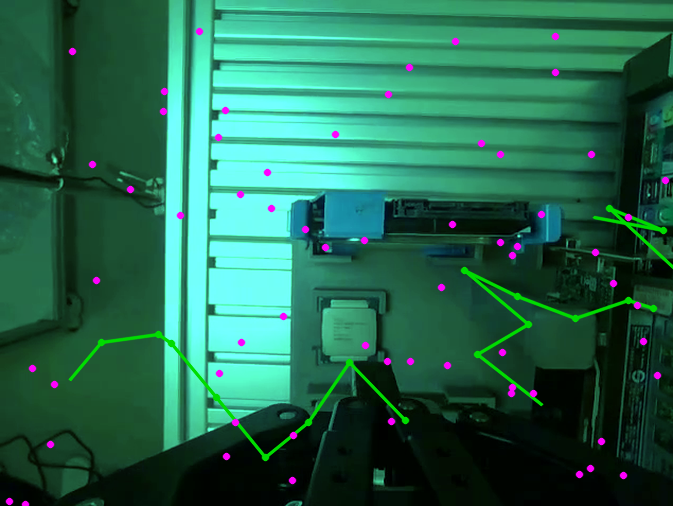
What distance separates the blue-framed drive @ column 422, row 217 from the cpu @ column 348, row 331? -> approximately 6.3 inches
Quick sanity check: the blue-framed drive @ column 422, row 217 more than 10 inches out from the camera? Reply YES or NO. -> NO
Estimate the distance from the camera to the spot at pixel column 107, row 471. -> approximately 47.6 inches
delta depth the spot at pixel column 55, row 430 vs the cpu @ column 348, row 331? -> approximately 34.9 inches
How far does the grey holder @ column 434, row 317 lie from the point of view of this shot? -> approximately 13.2 inches
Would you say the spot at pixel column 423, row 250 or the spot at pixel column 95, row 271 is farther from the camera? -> the spot at pixel column 95, row 271
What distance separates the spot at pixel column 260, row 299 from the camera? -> approximately 13.5 inches
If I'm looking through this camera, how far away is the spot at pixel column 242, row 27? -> approximately 13.3 inches
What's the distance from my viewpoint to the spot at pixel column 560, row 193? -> approximately 13.3 inches
